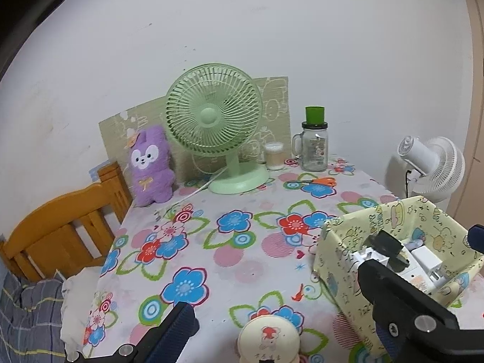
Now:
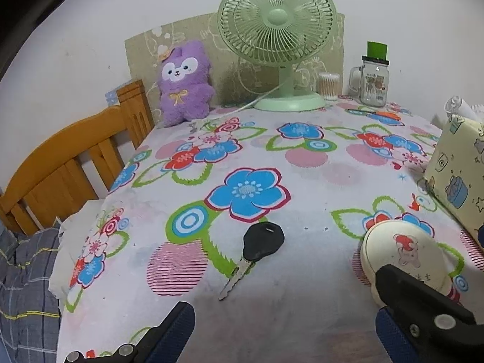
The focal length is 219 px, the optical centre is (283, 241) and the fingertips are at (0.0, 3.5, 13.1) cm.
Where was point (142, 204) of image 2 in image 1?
[123, 291]
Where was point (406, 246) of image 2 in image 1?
[269, 335]
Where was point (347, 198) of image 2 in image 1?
[244, 295]
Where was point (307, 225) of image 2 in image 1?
[213, 318]
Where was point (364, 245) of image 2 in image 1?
[239, 336]
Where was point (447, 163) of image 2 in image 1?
[324, 261]
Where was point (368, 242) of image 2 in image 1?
[242, 334]
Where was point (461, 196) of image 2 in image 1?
[334, 288]
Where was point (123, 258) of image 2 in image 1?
[115, 331]
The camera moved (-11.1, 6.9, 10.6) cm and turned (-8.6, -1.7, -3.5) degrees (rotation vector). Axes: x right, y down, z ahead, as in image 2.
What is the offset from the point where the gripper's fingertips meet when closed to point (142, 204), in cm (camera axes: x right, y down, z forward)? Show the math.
Same point in image 1: (123, 291)
Lens distortion: too large to triangulate
Depth ~ 21.8 cm
Right of the camera ~ -16.7 cm
Down from the camera ~ -4.4 cm
From the fingertips = (right, down, depth) - fingertips = (-16.7, -4.4, 21.8) - (0.0, 3.5, 13.1) = (-16.7, -7.9, 8.7) cm
Would the fingertips close on that exact spot? no
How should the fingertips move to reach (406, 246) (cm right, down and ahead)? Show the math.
Same point in image 1: (269, 335)
Lens distortion: too large to triangulate
Depth ~ 15.3 cm
Right of the camera ~ 9.6 cm
Down from the camera ~ 0.4 cm
From the fingertips = (right, down, depth) - fingertips = (9.6, 0.4, 15.3) - (0.0, 3.5, 13.1) = (9.6, -3.1, 2.2) cm
Would the fingertips close on that exact spot? no
